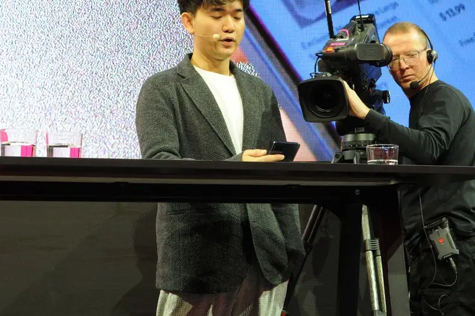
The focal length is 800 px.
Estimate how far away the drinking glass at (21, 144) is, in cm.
186.8
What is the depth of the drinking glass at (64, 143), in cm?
192.1
